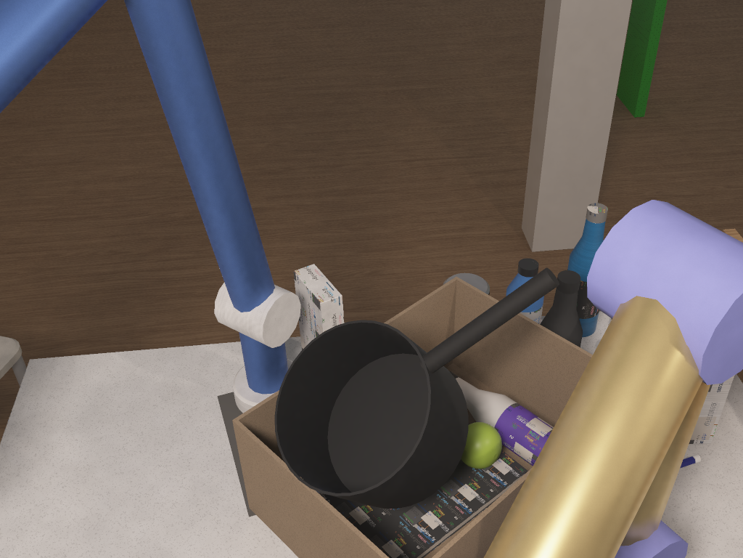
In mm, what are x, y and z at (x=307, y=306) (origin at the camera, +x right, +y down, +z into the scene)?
(-94, 40, 1176)

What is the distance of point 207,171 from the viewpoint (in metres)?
0.913

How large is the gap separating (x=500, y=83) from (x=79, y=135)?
6.491 ft

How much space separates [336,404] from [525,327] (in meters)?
0.282

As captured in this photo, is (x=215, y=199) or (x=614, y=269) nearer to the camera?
(x=614, y=269)

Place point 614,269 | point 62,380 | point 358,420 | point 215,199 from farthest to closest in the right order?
1. point 62,380
2. point 358,420
3. point 215,199
4. point 614,269

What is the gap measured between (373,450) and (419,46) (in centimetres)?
361.9

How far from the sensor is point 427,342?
1.189m

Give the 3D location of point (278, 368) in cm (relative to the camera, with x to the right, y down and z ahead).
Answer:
(-13.4, 13.0, 116.3)

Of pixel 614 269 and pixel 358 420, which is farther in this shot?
pixel 358 420

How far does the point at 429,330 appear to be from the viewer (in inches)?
46.32

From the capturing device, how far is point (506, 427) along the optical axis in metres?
1.096

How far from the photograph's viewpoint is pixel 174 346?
2446 mm

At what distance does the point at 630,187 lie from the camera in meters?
3.105

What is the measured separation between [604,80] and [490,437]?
5.474ft

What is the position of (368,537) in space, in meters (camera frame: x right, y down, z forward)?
(-0.004, 0.324, 1.007)

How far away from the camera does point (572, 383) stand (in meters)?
1.081

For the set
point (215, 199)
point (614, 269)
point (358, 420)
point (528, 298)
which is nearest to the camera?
point (614, 269)

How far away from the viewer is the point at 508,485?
106.4 cm

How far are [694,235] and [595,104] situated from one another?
195.5 cm

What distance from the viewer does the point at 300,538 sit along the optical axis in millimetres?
968

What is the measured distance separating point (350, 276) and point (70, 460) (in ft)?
5.326

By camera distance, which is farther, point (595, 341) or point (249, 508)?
point (595, 341)
